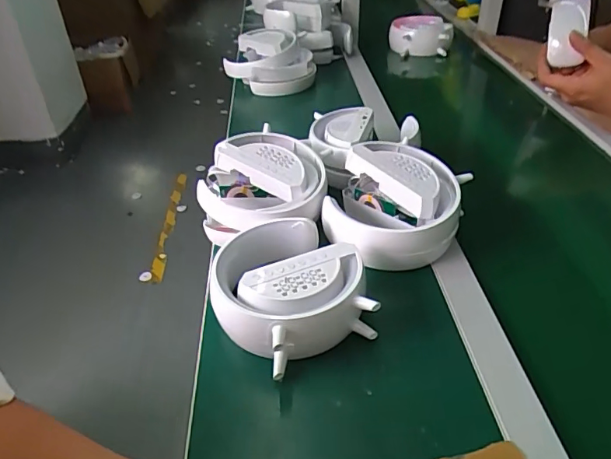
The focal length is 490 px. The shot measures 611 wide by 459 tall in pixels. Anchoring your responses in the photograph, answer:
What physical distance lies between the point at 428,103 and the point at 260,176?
80.2 centimetres

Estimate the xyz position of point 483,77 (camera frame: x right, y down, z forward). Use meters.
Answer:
(0.450, -0.385, 1.247)

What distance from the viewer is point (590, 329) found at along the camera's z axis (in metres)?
0.58

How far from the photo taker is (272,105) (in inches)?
37.27

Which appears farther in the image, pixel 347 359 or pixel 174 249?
pixel 174 249

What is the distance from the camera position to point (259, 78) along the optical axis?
0.93 metres

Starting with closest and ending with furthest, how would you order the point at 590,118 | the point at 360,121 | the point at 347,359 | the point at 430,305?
the point at 347,359, the point at 430,305, the point at 360,121, the point at 590,118

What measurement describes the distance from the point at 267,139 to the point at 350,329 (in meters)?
0.28

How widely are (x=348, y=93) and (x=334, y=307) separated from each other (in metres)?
0.65

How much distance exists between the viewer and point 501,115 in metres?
1.33

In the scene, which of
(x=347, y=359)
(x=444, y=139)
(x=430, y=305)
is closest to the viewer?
(x=347, y=359)

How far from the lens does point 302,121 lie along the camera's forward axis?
3.248ft

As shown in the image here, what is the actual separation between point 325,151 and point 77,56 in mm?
2148

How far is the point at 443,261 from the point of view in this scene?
556 mm

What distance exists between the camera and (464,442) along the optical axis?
383 millimetres

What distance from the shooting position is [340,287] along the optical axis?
452 millimetres

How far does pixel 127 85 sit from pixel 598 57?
2.06 meters

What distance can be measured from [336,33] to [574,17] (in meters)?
0.47

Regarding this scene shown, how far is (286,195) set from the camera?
0.58 meters

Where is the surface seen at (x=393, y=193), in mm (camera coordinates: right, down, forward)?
(102, -42, 567)

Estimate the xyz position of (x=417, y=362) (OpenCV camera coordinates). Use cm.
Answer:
(9.8, 11.6, 42.9)

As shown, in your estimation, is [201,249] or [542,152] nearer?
[542,152]

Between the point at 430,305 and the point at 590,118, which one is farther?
the point at 590,118
